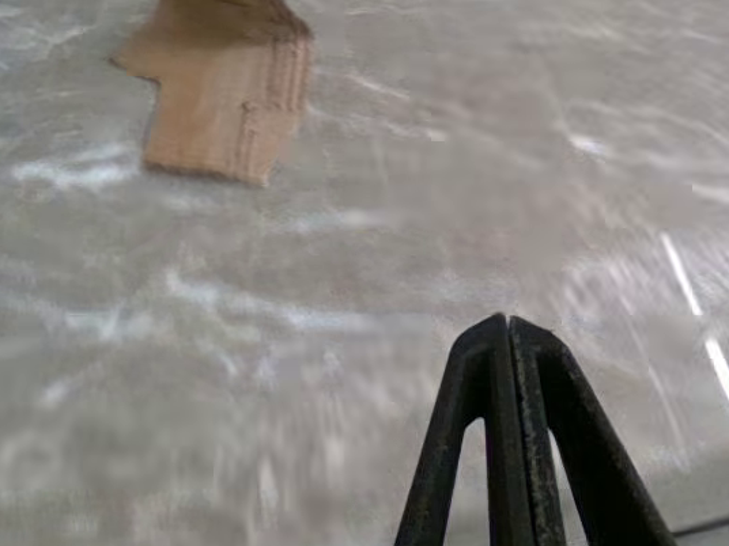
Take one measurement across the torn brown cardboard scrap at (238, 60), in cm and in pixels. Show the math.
Physical size ~ 6.6 cm
Edges: (125, 42), (308, 72)
Apparent size = sqrt((308 - 125)**2 + (72 - 42)**2) = 185 px
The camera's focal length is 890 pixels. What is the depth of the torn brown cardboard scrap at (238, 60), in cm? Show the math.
Distance from the camera = focal length * physical size / apparent size = 890 * 6.6 / 185 = 31.8 cm
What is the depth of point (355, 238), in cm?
29.6
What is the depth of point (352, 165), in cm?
31.1
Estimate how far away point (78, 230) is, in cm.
28.1
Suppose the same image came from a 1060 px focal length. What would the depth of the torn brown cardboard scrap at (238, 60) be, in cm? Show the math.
Distance from the camera = focal length * physical size / apparent size = 1060 * 6.6 / 185 = 37.8 cm
